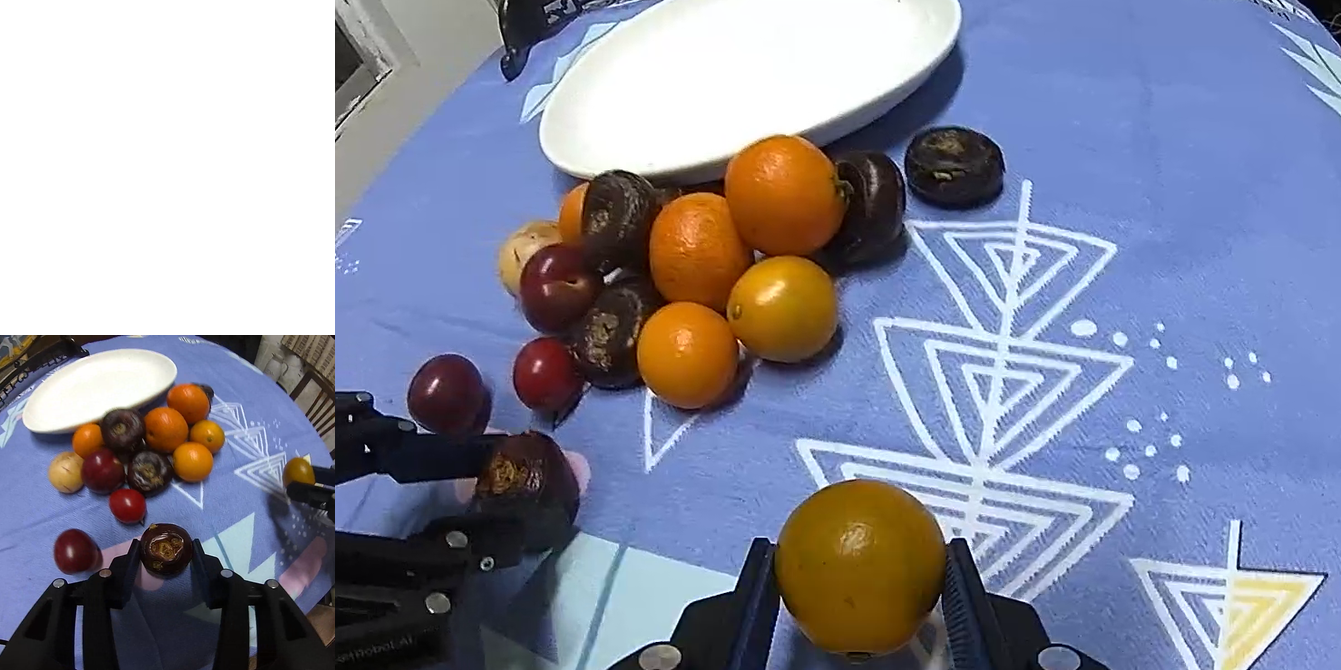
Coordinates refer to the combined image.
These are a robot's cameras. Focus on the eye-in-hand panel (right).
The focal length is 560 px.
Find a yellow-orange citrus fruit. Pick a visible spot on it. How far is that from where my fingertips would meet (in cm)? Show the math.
Where the fingertips would meet: at (866, 566), depth ~ 12.9 cm
Yellow-orange citrus fruit: at (861, 568), depth ~ 9.8 cm
Forward = object depth - fingertip depth = 9.8 - 12.9 = -3.1 cm
Right of the fingertips ~ -0.1 cm
Down from the fingertips ~ -0.9 cm
Distance = sqrt(forward**2 + right**2 + down**2) = sqrt((-3.1)**2 + (-0.1)**2 + (-0.9)**2) = 3.2 cm
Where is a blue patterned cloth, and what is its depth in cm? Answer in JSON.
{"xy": [1176, 205], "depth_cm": 19.9}
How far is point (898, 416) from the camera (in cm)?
17.9
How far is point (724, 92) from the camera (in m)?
0.279
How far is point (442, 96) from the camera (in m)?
0.932
